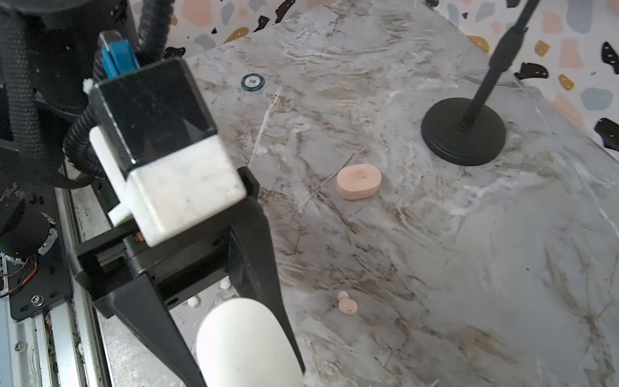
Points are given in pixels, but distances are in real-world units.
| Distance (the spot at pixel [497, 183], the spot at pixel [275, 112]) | 338 mm |
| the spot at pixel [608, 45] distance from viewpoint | 533 mm |
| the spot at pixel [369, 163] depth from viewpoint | 521 mm |
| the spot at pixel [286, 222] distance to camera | 463 mm |
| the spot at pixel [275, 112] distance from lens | 571 mm |
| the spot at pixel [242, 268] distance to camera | 181 mm |
